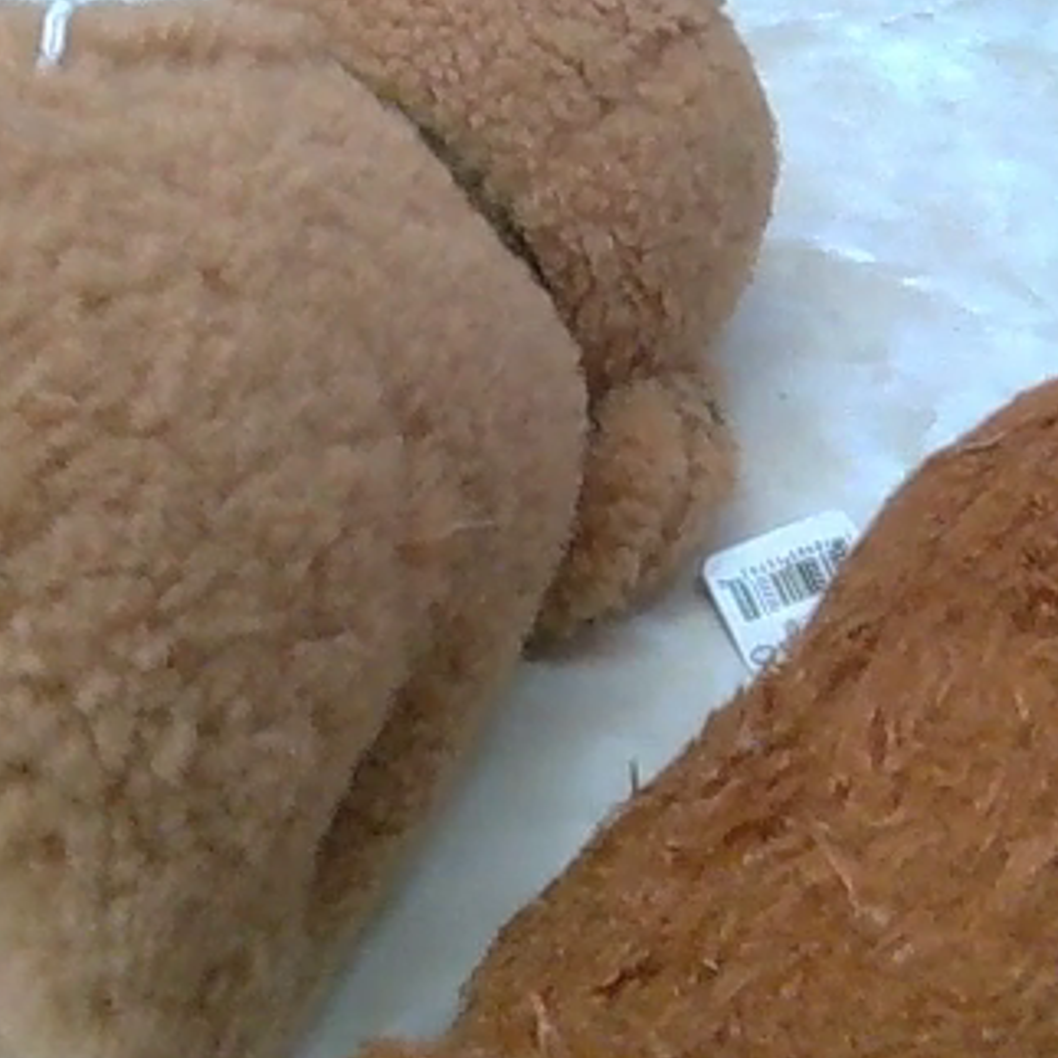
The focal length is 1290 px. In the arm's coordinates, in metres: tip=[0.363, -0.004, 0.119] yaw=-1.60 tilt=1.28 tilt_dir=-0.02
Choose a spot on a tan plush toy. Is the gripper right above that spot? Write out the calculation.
Tan plush toy: pixel (80, 460)
Going straight down, the gripper lands at: (571, 1032)
Offset right in the image ≈ -0.044 m
Offset up in the image ≈ 0.037 m
Image right, in the arm's axes = (cos(yaw), sin(yaw)) = (cos(-1.60), sin(-1.60)) = (-0.029, -1.000)
Image up, in the arm's axes = (-sin(yaw), cos(yaw)) = (1.000, -0.029)
Move = offset right × image right + offset up × image up = -0.044 × (-0.029, -1.000) + 0.037 × (1.000, -0.029) = (0.038, 0.043) m
Target = tip + move = (0.363, -0.004) + (0.038, 0.043) = (0.401, 0.039) m
Distance to move = √(0.038² + 0.043²) = 0.057 m
Lined up (within 0.02 m)? 0.057 ≥ 0.02, so no
